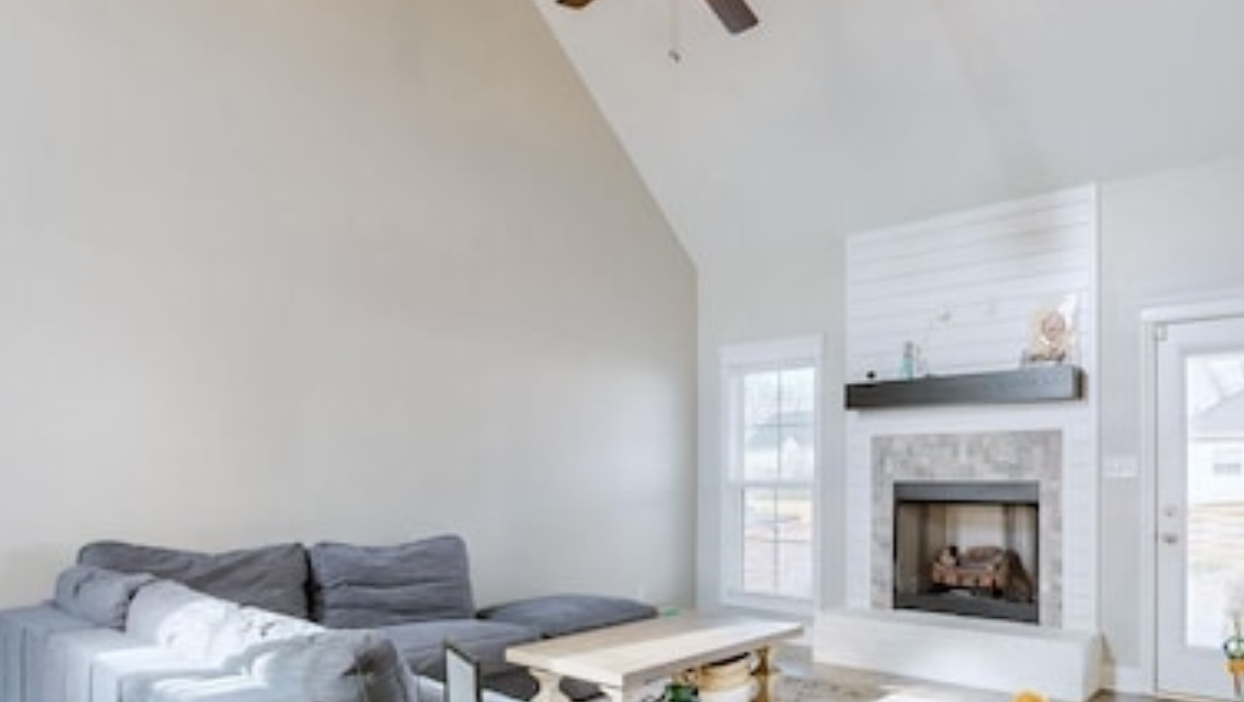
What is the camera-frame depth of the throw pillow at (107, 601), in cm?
283.3
